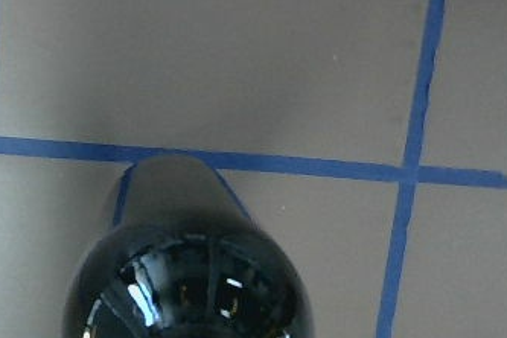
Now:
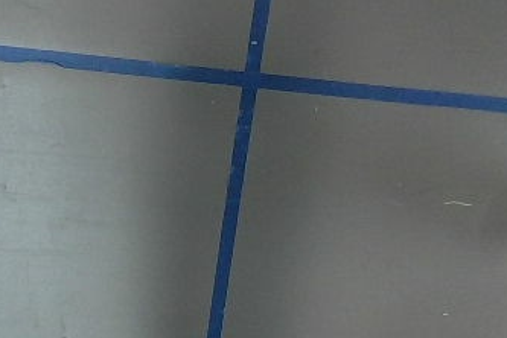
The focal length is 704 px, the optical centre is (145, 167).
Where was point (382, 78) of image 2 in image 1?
[136, 137]
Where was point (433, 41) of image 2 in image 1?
[191, 93]
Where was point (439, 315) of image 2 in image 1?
out of view
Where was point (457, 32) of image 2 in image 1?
[219, 82]
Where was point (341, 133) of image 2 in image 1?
[94, 201]
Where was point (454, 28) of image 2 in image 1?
[214, 77]
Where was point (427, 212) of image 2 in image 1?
hidden
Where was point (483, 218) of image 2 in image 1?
hidden
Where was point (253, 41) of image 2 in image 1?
out of view
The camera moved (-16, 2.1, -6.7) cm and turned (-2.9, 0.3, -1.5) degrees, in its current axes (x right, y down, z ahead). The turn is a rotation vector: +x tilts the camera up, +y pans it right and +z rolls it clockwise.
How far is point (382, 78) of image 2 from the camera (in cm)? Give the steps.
Same point in image 1: (136, 137)
Lens distortion: small
With the camera's turn undone = (136, 137) rotated by (2.9, -0.3, 1.5) degrees = (134, 101)
Parallax in x = 134 - 382 = -248 px
Pixels from centre = 134 - 145 = -11 px
Depth = (focal length × move right - pixels from centre × move ahead) / parallax = (704 × (-16) - (-11) × (-6.7)) / (-248) = (-11264 - 73.7) / (-248) = -11337.7 / (-248) = 45.7 cm
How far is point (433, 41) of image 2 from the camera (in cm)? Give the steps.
Same point in image 1: (191, 93)
Lens distortion: small
With the camera's turn undone = (191, 93) rotated by (2.9, -0.3, 1.5) degrees = (190, 58)
Parallax in x = 190 - 433 = -243 px
Pixels from centre = 190 - 145 = 45 px
Depth = (focal length × move right - pixels from centre × move ahead) / parallax = (704 × (-16) - 45 × (-6.7)) / (-243) = (-11264 - (-301.5)) / (-243) = -10962.5 / (-243) = 45.1 cm
